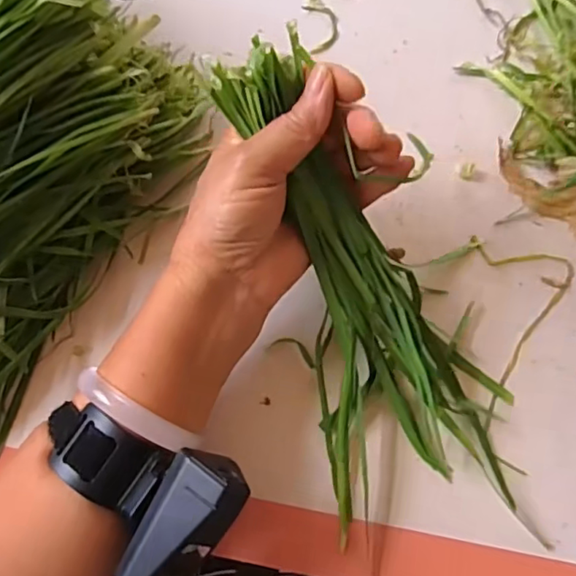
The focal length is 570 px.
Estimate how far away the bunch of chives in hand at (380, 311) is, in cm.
31.1
